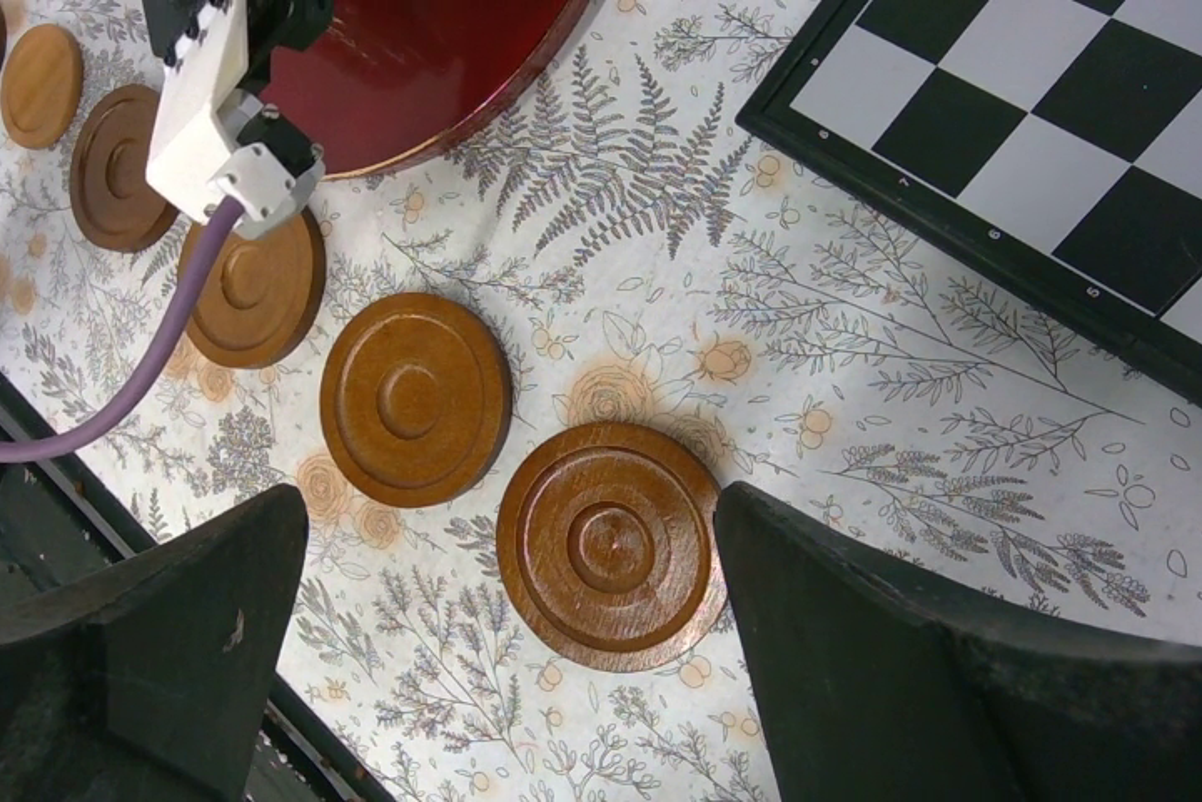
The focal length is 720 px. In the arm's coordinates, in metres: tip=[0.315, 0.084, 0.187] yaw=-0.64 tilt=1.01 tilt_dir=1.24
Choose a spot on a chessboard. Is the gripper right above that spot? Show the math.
Chessboard: at (1005, 117)
Where the gripper would land: (696, 474)
Offset right in the picture ≈ 0.114 m
Offset up in the picture ≈ 0.125 m
Picture right, in the arm's axes = (cos(yaw), sin(yaw)) = (cos(-0.64), sin(-0.64)) = (0.802, -0.597)
Picture up, in the arm's axes = (-sin(yaw), cos(yaw)) = (0.597, 0.802)
Move = offset right × picture right + offset up × picture up = 0.114 × (0.802, -0.597) + 0.125 × (0.597, 0.802) = (0.166, 0.032) m
Goal = tip + move = (0.315, 0.084) + (0.166, 0.032) = (0.481, 0.116) m
Distance to move = √(0.166² + 0.032²) = 0.169 m
Lined up (within 0.02 m)? 0.169 ≥ 0.02, so no
